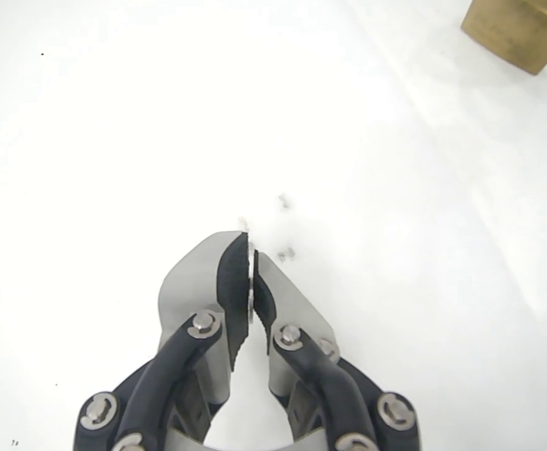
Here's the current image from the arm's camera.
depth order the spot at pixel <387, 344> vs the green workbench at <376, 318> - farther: no green workbench in view
depth of the spot at pixel <532, 161>: 14.3 centimeters
pixel of the white table: <66, 175>
